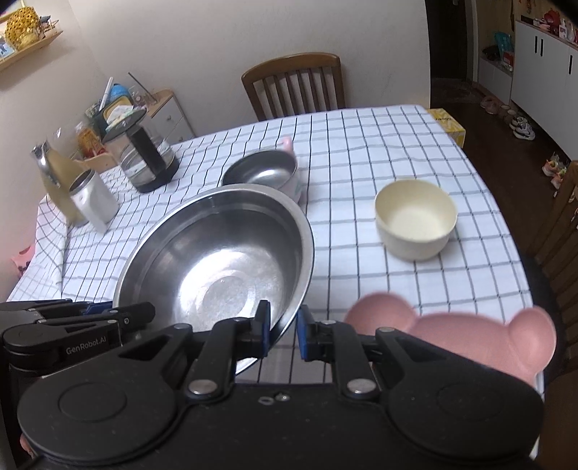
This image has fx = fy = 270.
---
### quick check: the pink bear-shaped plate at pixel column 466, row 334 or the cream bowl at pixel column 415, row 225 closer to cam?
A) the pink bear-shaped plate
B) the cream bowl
A

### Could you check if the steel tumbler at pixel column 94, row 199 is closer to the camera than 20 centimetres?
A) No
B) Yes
A

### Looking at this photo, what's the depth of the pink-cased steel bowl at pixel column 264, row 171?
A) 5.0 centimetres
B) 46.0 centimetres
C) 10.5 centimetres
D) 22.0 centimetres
B

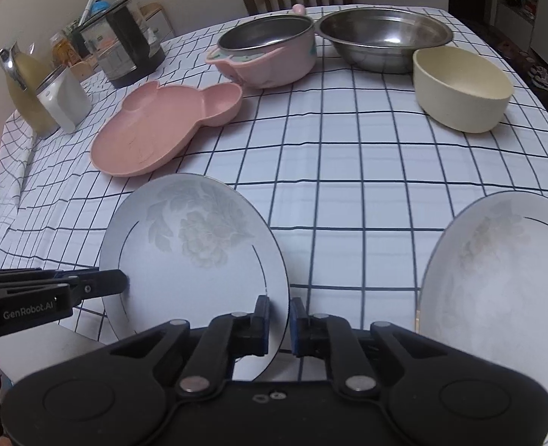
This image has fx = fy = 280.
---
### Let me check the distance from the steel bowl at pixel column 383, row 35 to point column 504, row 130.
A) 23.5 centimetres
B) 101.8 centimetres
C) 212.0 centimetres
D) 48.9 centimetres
A

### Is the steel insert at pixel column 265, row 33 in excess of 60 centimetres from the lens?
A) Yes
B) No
B

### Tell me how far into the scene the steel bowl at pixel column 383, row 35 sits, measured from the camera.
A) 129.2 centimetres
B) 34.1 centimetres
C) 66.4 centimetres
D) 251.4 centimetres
B

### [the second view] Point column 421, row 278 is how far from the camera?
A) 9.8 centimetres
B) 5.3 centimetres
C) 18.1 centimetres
C

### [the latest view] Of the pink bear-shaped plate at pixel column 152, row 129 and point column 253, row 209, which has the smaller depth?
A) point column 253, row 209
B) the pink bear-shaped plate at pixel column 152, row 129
A

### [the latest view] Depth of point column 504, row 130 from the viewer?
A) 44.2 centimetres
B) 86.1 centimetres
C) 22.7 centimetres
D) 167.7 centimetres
C

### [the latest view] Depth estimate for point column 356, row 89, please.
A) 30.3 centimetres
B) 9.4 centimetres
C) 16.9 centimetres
A

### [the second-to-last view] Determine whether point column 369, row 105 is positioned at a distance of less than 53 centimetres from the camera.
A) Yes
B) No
B

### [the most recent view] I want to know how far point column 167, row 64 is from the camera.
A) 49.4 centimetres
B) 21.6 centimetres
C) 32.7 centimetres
A

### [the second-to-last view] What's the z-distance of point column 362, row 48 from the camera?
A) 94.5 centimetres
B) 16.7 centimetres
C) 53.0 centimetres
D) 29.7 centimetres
A

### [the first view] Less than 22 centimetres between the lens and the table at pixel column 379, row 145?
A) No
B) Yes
A

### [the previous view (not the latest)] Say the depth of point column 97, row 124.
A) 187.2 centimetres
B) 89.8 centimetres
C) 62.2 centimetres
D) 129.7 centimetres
B

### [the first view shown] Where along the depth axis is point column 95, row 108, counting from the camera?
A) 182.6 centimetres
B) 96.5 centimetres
B

